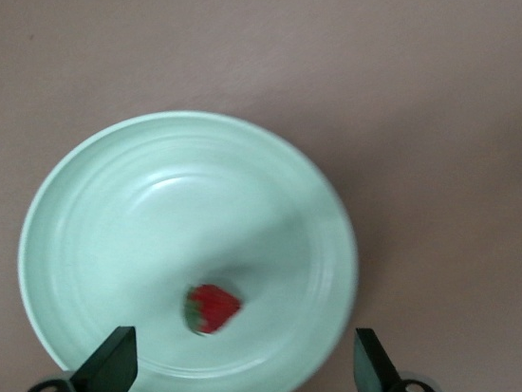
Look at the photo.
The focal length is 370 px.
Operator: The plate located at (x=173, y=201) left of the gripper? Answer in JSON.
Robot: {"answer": true}
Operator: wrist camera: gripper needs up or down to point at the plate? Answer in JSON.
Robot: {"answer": "up"}
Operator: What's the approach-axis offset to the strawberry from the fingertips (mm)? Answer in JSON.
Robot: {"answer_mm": 61}
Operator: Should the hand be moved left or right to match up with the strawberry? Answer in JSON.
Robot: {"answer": "left"}
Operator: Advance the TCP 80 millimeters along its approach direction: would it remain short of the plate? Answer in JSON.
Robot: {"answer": false}
